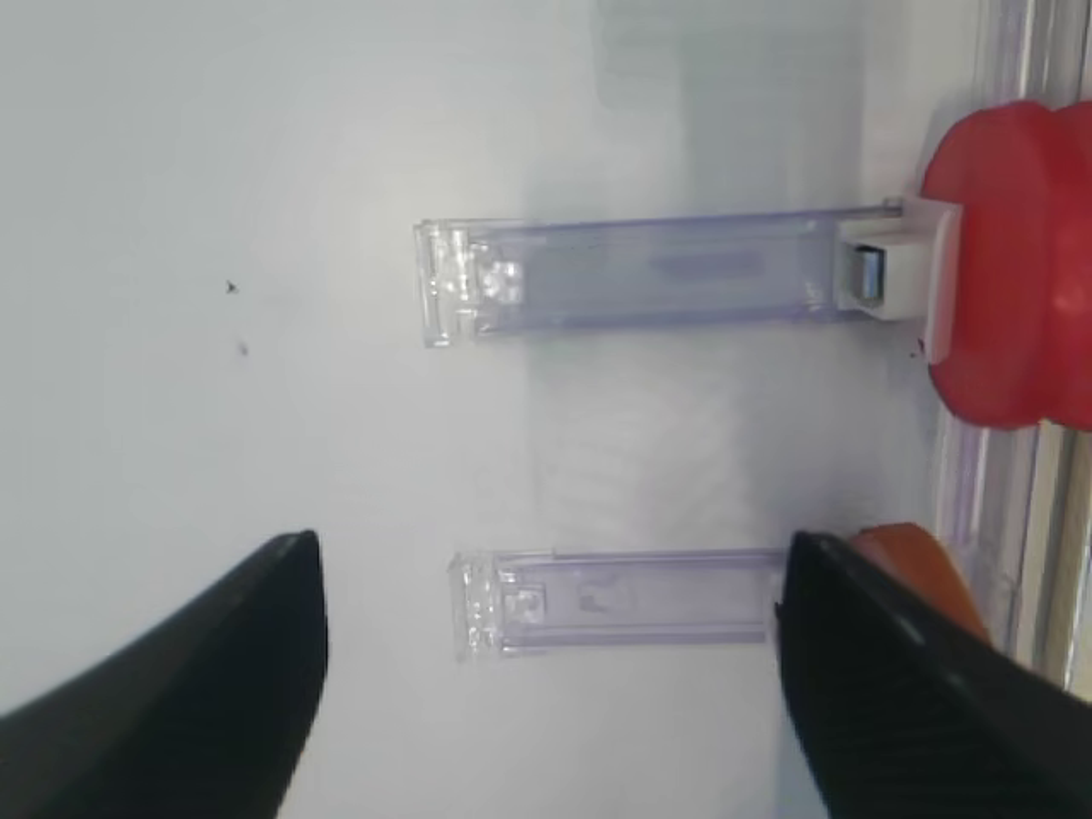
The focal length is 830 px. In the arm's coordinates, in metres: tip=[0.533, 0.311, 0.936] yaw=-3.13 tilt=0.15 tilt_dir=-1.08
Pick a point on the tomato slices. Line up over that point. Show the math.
Tomato slices: pixel (1010, 265)
Going straight down, the gripper lands at: (579, 343)
Error right in the image ≈ 0.098 m
Error up in the image ≈ 0.033 m
Image right, in the arm's axes = (cos(yaw), sin(yaw)) = (cos(-3.13), sin(-3.13)) = (-1.000, -0.012)
Image up, in the arm's axes = (-sin(yaw), cos(yaw)) = (0.012, -1.000)
Move = error right × image right + error up × image up = 0.098 × (-1.000, -0.012) + 0.033 × (0.012, -1.000) = (-0.098, -0.034) m
New position = tip + move = (0.533, 0.311) + (-0.098, -0.034) = (0.435, 0.277) m
Distance to move = √((-0.098)² + (-0.034)²) = 0.104 m
Lined up already (within 0.02 m)? 0.104 ≥ 0.02, so no
